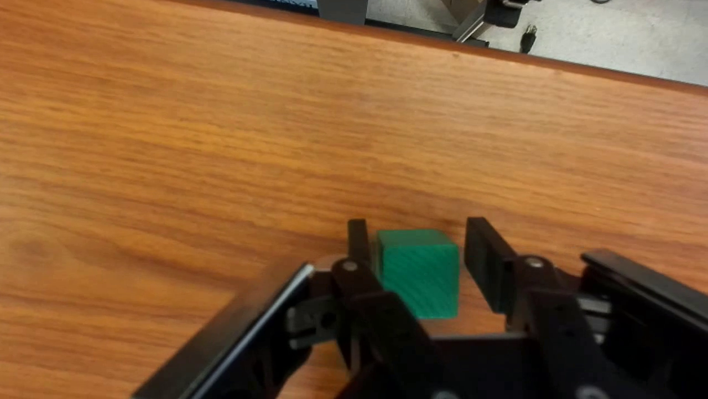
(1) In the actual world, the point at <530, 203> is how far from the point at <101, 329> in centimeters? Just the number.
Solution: 22.6
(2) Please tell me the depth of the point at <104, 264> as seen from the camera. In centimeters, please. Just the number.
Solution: 20.3
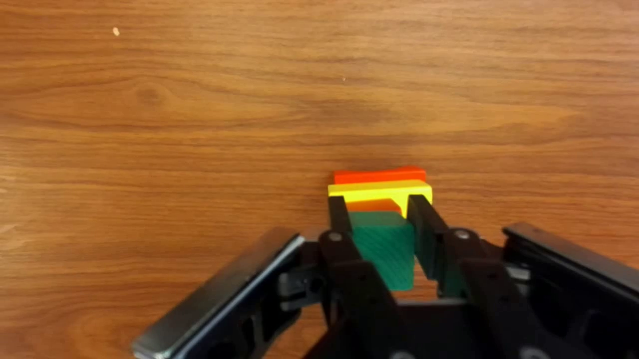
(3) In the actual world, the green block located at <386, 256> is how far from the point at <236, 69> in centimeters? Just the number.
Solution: 19.0
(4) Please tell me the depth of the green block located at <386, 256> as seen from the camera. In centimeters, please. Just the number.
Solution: 16.8
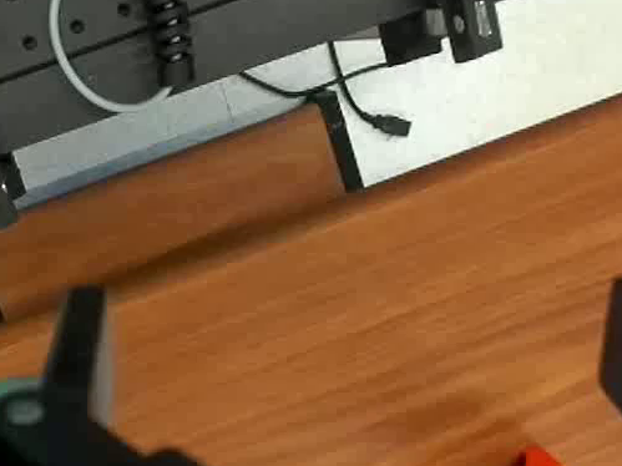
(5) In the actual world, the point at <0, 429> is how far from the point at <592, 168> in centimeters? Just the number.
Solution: 46.9
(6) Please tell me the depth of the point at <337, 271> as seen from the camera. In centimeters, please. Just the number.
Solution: 50.2
